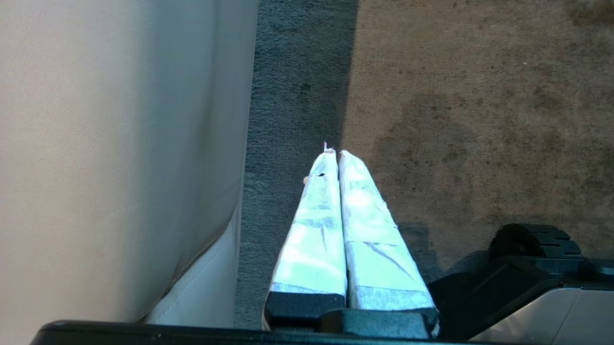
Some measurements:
depth to pixel (25, 229): 113 mm.
closest to lens, pixel (198, 101) or pixel (435, 34): Pixel (198, 101).
pixel (133, 35) z distance from camera: 113 mm.
which farther pixel (32, 213) or pixel (450, 233): Pixel (450, 233).
pixel (114, 160) z-depth: 117 mm.
pixel (32, 213) / pixel (450, 233) distance: 558 mm.
